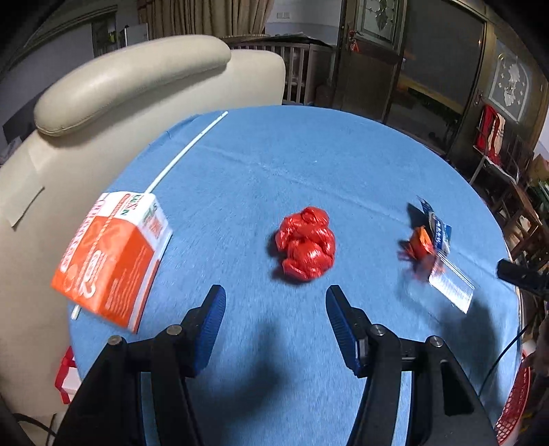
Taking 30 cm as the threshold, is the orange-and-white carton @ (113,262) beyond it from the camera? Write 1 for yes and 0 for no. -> 0
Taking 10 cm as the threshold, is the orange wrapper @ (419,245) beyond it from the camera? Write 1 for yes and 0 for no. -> 1
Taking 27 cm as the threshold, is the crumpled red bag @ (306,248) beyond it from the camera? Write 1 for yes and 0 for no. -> 0
